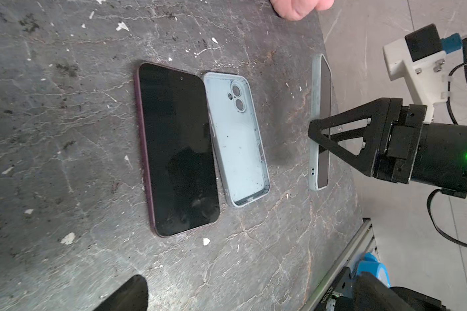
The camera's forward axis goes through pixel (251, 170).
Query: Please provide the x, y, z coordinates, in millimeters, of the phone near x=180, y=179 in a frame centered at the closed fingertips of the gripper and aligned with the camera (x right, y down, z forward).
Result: (-66, -37, 116)
